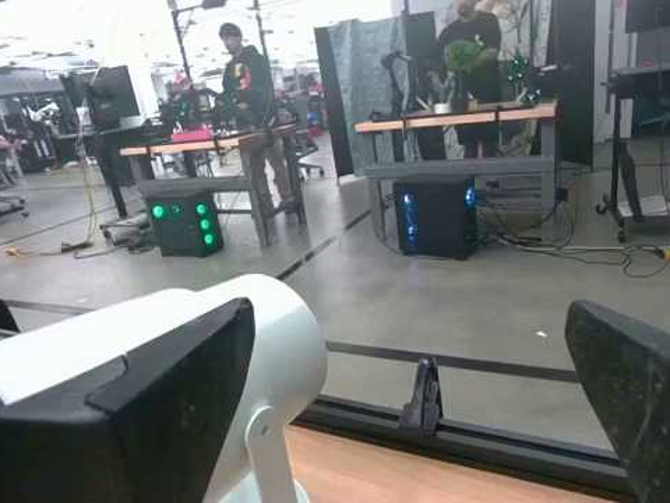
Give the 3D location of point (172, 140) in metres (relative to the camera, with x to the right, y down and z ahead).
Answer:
(-1.163, -0.803, 3.378)

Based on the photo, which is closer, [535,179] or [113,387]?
[113,387]

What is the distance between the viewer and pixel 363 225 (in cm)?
352.4

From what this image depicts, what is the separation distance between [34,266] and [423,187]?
10.000ft

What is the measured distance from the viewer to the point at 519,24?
330.4 cm

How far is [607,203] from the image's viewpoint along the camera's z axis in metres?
2.936

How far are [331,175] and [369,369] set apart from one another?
11.777 ft

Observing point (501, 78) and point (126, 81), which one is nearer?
point (501, 78)

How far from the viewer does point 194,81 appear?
3875mm

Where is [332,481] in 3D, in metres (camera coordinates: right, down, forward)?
(-0.001, 0.156, 0.307)

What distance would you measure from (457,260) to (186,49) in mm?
2853

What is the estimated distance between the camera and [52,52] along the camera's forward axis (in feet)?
14.546

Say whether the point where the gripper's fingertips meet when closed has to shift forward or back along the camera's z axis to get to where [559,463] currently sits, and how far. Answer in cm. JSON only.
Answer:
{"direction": "forward", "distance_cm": 14.9}

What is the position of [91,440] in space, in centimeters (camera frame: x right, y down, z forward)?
(-2.7, 2.1, 5.3)

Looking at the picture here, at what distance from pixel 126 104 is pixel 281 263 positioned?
183.5 centimetres

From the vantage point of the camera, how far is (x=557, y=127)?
2.424m

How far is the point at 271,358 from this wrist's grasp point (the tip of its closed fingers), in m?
0.123

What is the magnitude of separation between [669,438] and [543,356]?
6.046 feet

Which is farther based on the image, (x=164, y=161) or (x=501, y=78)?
(x=164, y=161)

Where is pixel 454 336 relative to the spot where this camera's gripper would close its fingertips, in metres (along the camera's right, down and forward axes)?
(0.508, 0.353, 1.844)

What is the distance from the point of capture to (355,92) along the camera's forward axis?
429.7 cm

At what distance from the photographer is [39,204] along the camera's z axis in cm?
501.1

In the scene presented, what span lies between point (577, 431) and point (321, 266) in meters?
1.849

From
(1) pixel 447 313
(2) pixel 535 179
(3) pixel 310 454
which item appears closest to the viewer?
(3) pixel 310 454

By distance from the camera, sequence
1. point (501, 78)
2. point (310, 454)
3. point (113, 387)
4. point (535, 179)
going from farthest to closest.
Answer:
1. point (535, 179)
2. point (501, 78)
3. point (310, 454)
4. point (113, 387)

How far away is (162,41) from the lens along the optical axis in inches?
160.47

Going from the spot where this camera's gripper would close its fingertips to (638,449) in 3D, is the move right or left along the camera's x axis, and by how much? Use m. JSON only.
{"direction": "right", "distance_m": 0.037}
